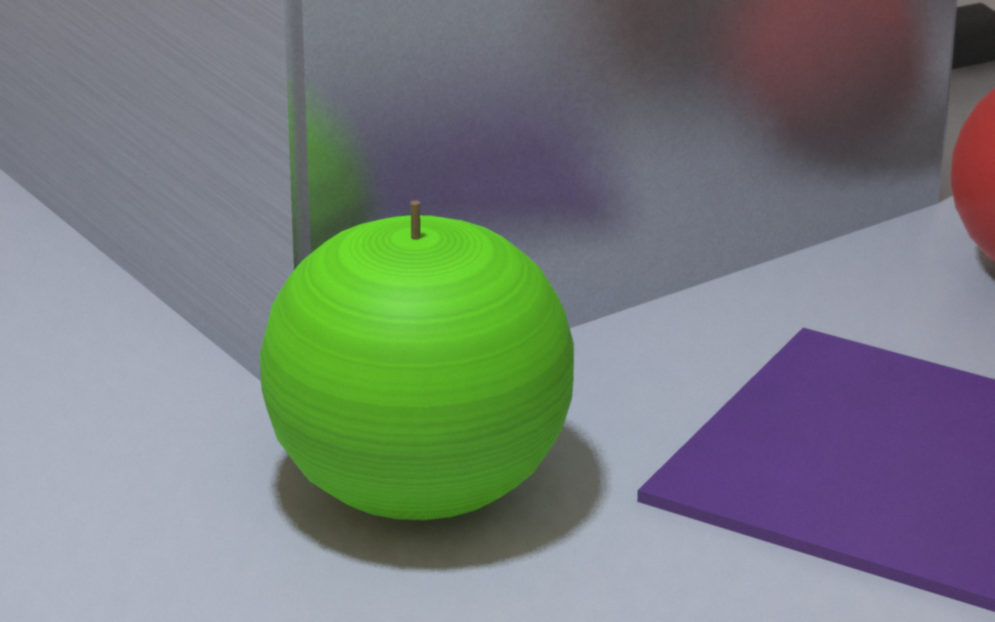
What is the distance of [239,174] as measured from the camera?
2.694 feet

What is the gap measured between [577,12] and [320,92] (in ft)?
0.280

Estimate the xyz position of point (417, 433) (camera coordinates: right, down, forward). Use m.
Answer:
(-0.020, 0.031, 0.738)

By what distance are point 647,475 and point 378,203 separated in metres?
0.106

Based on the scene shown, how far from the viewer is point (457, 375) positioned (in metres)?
0.737

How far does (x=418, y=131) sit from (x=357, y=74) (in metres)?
0.030

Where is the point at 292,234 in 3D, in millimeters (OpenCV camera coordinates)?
(-56, -21, 804)

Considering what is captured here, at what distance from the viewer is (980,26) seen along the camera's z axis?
3.394 ft

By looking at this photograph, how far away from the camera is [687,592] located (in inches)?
29.60

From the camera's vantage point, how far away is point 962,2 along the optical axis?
1.095 metres

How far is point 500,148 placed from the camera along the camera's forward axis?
830 millimetres

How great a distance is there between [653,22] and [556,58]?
0.035 metres

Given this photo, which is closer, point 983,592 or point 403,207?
point 983,592

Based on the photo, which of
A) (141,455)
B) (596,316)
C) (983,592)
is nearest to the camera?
(983,592)

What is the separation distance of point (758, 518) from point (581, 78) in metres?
0.144

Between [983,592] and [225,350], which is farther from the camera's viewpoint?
[225,350]

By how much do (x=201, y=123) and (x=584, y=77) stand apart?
0.110 meters

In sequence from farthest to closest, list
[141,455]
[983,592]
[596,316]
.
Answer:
[596,316] > [141,455] > [983,592]

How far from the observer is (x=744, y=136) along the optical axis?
0.884 m

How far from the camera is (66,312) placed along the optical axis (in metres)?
0.883

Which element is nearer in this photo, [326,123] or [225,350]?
[326,123]

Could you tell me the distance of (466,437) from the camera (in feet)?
2.432

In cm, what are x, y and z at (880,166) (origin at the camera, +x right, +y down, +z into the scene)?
(12.1, -4.6, 92.5)
